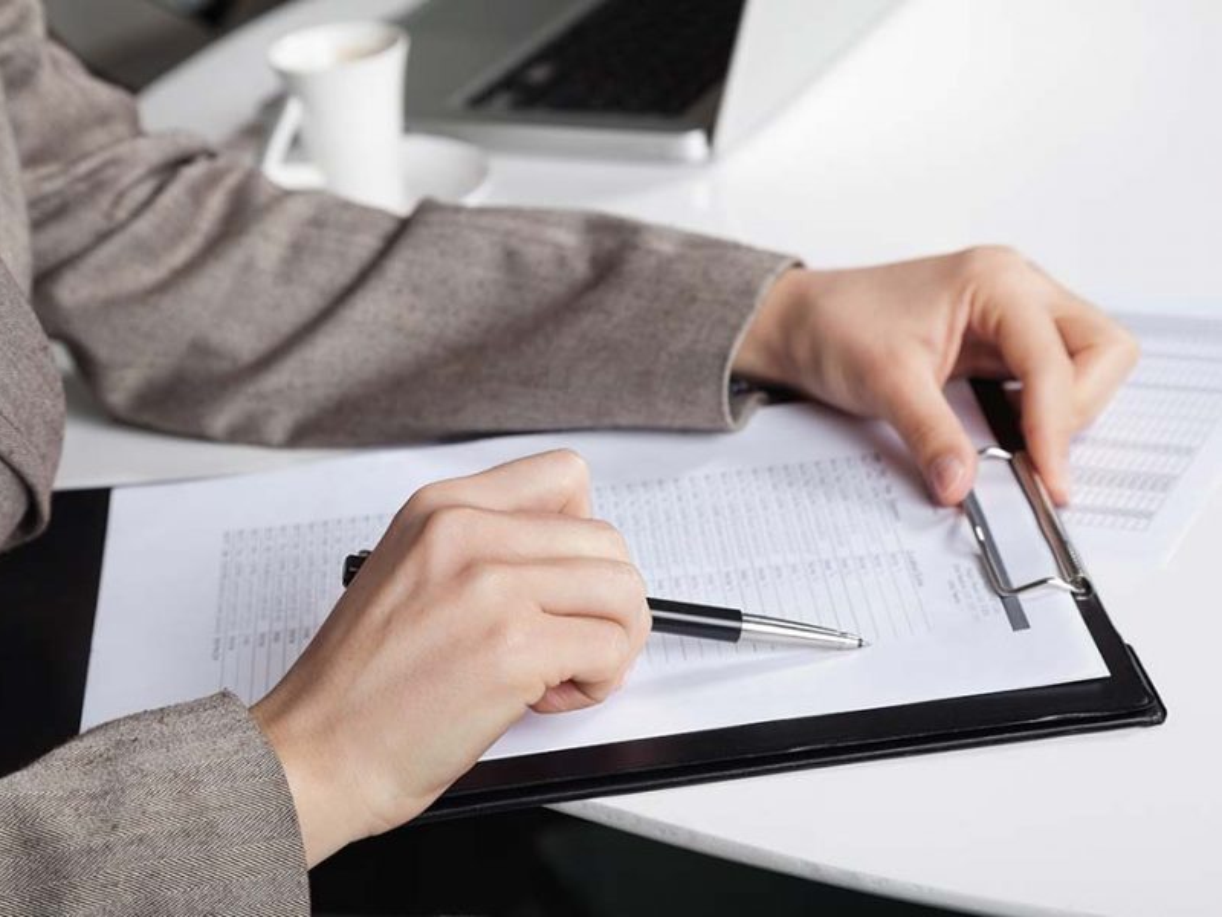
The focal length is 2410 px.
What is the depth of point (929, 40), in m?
1.028
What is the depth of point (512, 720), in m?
0.649
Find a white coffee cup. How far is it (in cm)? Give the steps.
Location: (342, 110)
Endpoints: (338, 23), (347, 196)
Apparent size = √((347 - 338)² + (196 - 23)²) = 173 px
Actual size ≈ 6.8 cm
Depth = focal length × actual size / apparent size = 2410 × 6.8 / 173 = 94.7 cm
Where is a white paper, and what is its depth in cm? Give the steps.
Location: (678, 532)
Endpoints: (106, 578), (1068, 601)
Apparent size = √((1068 - 106)² + (601 - 578)²) = 962 px
Actual size ≈ 28.7 cm
Depth = focal length × actual size / apparent size = 2410 × 28.7 / 962 = 71.9 cm
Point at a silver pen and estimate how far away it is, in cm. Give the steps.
Location: (711, 619)
Endpoints: (344, 564), (862, 642)
Apparent size = √((862 - 344)² + (642 - 564)²) = 524 px
Actual size ≈ 14.6 cm
Depth = focal length × actual size / apparent size = 2410 × 14.6 / 524 = 67.1 cm
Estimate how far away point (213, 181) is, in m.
0.895
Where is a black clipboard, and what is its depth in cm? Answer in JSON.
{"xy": [63, 648], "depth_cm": 73.0}
